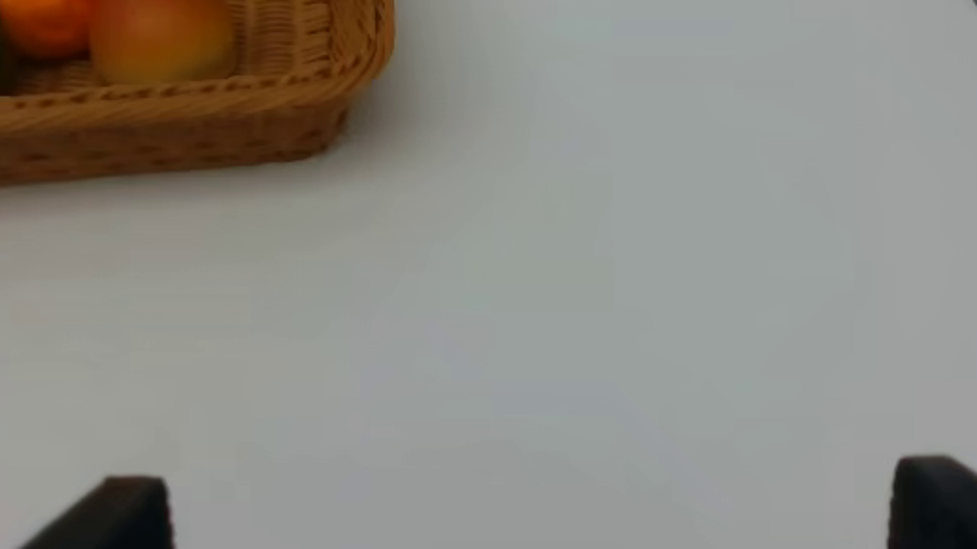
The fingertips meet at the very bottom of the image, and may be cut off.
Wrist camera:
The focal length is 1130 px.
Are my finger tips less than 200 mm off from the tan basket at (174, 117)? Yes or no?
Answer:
no
